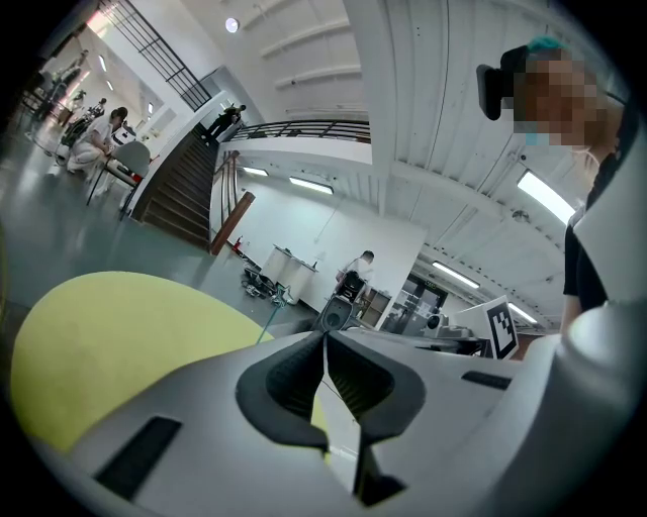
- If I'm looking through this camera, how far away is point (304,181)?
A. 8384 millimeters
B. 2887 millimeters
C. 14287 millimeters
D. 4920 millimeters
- B
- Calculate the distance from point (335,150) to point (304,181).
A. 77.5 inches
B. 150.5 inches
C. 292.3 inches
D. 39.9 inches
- D
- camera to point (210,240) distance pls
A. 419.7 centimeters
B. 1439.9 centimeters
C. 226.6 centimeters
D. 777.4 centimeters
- C
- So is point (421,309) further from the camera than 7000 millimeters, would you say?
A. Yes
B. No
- B
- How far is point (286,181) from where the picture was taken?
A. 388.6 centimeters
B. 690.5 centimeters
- A
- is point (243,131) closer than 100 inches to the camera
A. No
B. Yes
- A
